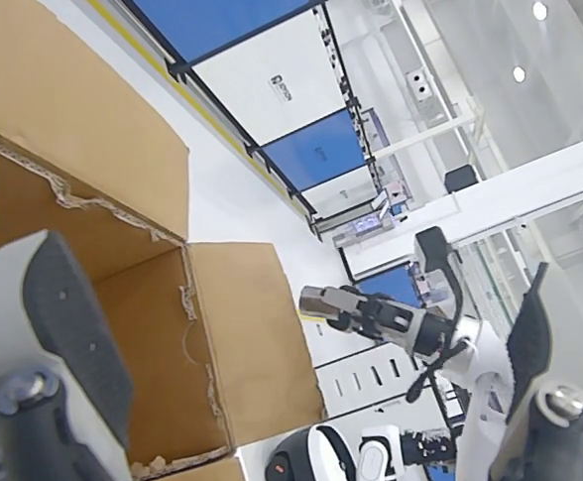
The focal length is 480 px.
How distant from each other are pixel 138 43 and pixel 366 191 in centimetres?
362.1

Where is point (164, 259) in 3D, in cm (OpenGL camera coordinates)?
(-13.8, -2.1, -52.1)

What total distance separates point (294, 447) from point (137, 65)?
2.231 meters

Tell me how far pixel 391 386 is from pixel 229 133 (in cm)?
239.3

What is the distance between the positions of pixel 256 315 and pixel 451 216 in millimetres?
5614

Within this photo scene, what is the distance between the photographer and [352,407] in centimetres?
321.1

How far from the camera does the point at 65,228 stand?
1.424ft

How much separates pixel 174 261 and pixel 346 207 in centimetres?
568.1

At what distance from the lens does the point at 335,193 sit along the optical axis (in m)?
5.758

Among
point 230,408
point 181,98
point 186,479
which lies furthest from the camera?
point 181,98

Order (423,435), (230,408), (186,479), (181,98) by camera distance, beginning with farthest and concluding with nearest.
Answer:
(181,98), (423,435), (230,408), (186,479)

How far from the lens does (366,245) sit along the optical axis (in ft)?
21.623

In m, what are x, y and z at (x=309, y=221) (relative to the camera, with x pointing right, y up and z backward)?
(0.240, 0.233, -5.915)

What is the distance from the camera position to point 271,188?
479.1 cm

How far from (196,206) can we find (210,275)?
2.410 m

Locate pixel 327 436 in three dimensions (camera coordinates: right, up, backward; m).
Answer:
(0.189, -1.013, -2.414)

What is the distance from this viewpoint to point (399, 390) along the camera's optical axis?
3.143 meters

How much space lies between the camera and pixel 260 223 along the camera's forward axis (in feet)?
13.283

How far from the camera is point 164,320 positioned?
0.505 metres

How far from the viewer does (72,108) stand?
390 mm

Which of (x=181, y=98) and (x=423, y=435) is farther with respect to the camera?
(x=181, y=98)

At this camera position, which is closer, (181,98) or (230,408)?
(230,408)
